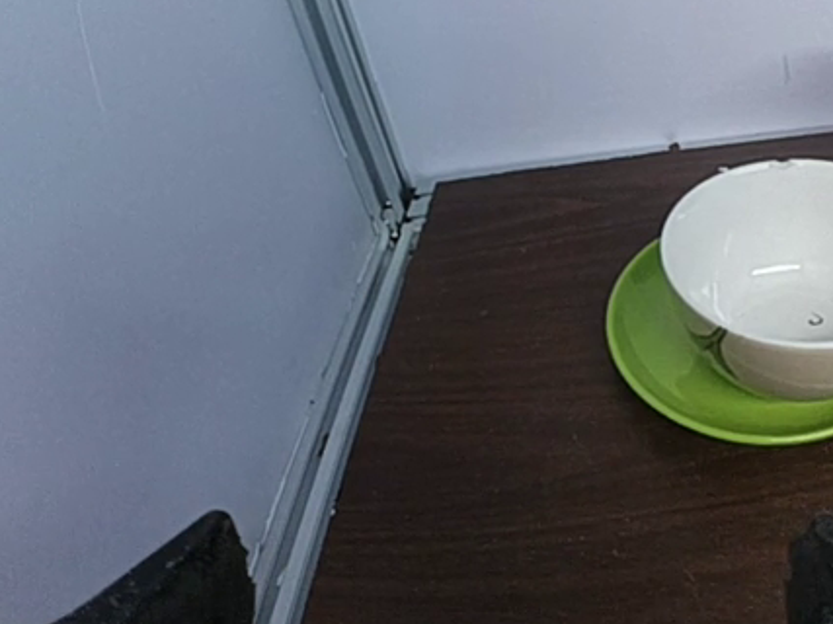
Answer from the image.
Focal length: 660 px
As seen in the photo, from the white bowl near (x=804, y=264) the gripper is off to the left.
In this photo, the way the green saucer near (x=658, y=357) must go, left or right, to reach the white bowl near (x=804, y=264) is right.
